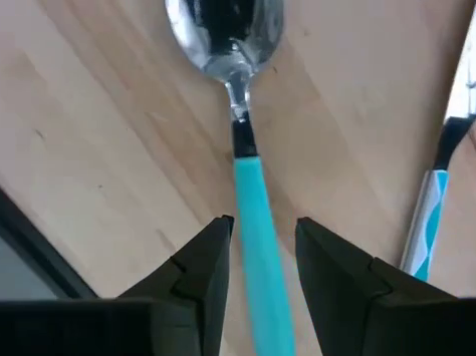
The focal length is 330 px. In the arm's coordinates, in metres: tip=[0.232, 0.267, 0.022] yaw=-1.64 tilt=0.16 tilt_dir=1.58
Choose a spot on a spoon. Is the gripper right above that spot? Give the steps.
Spoon: at (242, 130)
Going straight down, the gripper lands at: (273, 206)
Gap right in the picture ≈ -0.013 m
Gap up in the picture ≈ 0.030 m
Picture right, in the arm's axes = (cos(yaw), sin(yaw)) = (cos(-1.64), sin(-1.64)) = (-0.069, -0.998)
Picture up, in the arm's axes = (-sin(yaw), cos(yaw)) = (0.998, -0.069)
Move = gap right · picture right + gap up · picture up = -0.013 · (-0.069, -0.998) + 0.030 · (0.998, -0.069) = (0.031, 0.011) m
Goal = tip + move = (0.232, 0.267) + (0.031, 0.011) = (0.263, 0.278) m
Distance to move = √(0.031² + 0.011²) = 0.033 m
Lined up (within 0.02 m)? 0.033 ≥ 0.02, so no
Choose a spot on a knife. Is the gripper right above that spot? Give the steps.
Knife: at (450, 150)
Going straight down, the gripper lands at: (273, 206)
Gap right in the picture ≈ 0.066 m
Gap up in the picture ≈ 0.023 m
Picture right, in the arm's axes = (cos(yaw), sin(yaw)) = (cos(-1.64), sin(-1.64)) = (-0.069, -0.998)
Picture up, in the arm's axes = (-sin(yaw), cos(yaw)) = (0.998, -0.069)
Move = gap right · picture right + gap up · picture up = 0.066 · (-0.069, -0.998) + 0.023 · (0.998, -0.069) = (0.018, -0.067) m
Goal = tip + move = (0.232, 0.267) + (0.018, -0.067) = (0.250, 0.200) m
Distance to move = √(0.018² + (-0.067)²) = 0.069 m
Lined up (within 0.02 m)? 0.069 ≥ 0.02, so no
